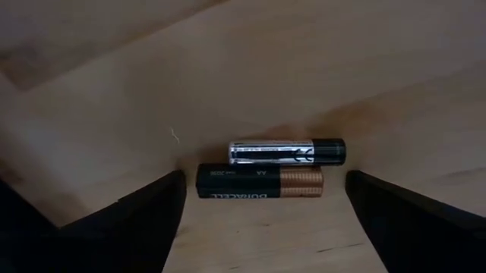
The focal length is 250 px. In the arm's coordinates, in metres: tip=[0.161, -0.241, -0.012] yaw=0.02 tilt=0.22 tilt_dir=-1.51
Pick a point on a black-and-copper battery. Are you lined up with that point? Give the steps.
Black-and-copper battery: pixel (226, 181)
Where the gripper would land: (267, 181)
Offset right in the image ~ -0.017 m
Offset up in the image ~ 0.014 m
Image right, in the arm's axes = (cos(yaw), sin(yaw)) = (cos(0.02), sin(0.02)) = (1.000, 0.020)
Image up, in the arm's axes = (-sin(yaw), cos(yaw)) = (-0.020, 1.000)
Move = offset right * image right + offset up * image up = -0.017 * (1.000, 0.020) + 0.014 * (-0.020, 1.000) = (-0.017, 0.014) m
New position = tip + move = (0.161, -0.241) + (-0.017, 0.014) = (0.144, -0.227) m
Distance to move = sqrt((-0.017)**2 + 0.014**2) = 0.022 m
Lined up (within 0.02 m)? 0.022 >= 0.02, so no
